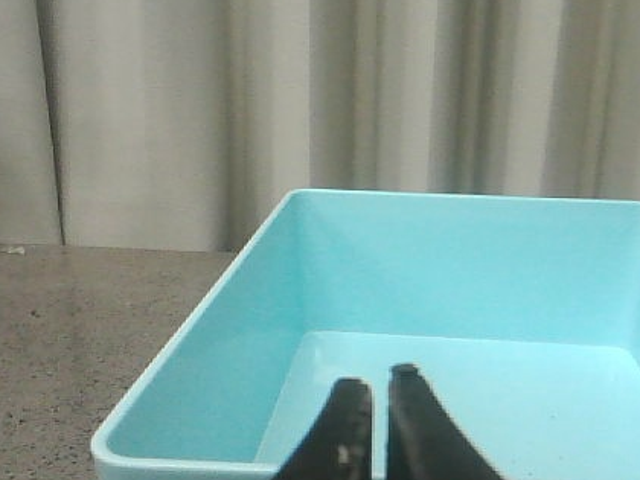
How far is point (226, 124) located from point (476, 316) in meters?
0.30

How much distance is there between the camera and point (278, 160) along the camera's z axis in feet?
2.16

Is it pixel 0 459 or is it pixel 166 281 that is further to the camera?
pixel 166 281

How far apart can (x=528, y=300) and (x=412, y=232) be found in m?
0.09

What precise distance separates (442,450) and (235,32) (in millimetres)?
609

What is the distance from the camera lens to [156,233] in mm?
678

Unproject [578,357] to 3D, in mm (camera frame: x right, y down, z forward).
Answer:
(163, 74, 462)

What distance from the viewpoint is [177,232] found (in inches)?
26.53

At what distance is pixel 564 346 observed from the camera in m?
0.48

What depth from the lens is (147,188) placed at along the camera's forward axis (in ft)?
2.18

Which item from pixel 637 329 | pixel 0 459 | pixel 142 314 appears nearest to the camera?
pixel 0 459

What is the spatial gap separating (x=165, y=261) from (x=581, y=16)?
0.40 meters

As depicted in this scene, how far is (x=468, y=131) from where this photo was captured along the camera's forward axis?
25.50 inches

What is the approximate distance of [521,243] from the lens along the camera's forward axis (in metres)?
0.46

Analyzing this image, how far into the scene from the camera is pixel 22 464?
373 mm

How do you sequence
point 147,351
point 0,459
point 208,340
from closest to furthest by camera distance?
point 208,340 → point 0,459 → point 147,351

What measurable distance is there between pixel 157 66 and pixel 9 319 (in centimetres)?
23.1

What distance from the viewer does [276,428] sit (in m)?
0.39

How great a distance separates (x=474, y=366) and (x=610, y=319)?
0.10 metres

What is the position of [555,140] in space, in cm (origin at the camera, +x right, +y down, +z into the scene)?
(19.5, -8.2, 61.2)

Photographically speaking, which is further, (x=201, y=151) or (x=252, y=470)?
(x=201, y=151)

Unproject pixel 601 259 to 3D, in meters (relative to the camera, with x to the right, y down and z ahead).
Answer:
(0.176, 0.012, 0.460)
